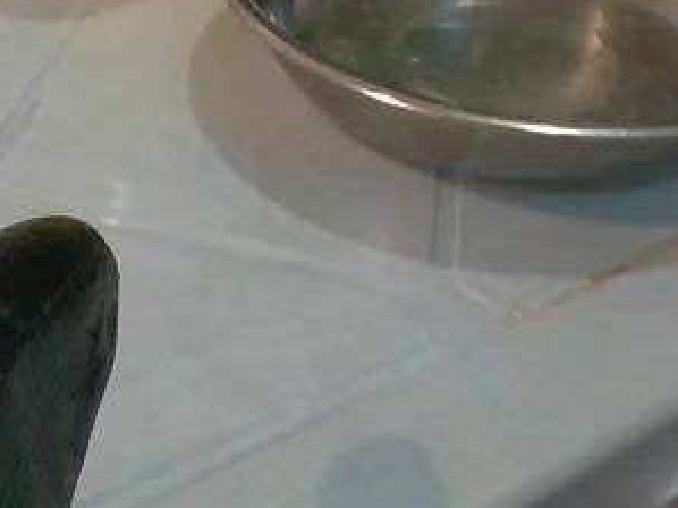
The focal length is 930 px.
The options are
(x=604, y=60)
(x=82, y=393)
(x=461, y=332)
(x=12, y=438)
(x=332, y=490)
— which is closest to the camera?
(x=12, y=438)

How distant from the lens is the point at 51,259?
0.086m

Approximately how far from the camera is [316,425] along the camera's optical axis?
0.163 meters

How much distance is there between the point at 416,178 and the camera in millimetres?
216

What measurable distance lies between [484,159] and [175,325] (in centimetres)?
7.8

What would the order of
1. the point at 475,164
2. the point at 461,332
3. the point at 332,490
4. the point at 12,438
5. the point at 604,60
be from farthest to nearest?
the point at 604,60
the point at 475,164
the point at 461,332
the point at 332,490
the point at 12,438

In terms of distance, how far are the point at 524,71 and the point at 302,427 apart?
0.131 m

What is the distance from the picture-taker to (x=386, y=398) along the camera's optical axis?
167mm

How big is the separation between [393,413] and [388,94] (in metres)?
0.070

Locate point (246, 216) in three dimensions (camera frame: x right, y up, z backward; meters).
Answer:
(-0.020, 0.008, -0.205)

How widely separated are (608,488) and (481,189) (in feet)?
0.254

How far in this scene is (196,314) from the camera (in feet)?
0.599

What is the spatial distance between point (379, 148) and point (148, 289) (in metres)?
0.067

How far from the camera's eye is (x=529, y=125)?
0.622ft

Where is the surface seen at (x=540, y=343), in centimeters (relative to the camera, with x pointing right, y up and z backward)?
(3.9, -1.7, -17.8)

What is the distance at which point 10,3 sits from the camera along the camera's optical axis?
281 mm

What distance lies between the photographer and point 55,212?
20.6 centimetres

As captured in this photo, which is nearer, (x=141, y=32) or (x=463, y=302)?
(x=463, y=302)

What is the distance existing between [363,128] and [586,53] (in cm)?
7.8

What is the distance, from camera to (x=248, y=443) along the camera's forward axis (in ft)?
0.524

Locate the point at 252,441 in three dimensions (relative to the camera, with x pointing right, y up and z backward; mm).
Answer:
(-15, -32, -160)

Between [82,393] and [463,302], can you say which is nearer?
[82,393]

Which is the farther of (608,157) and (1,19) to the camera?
(1,19)
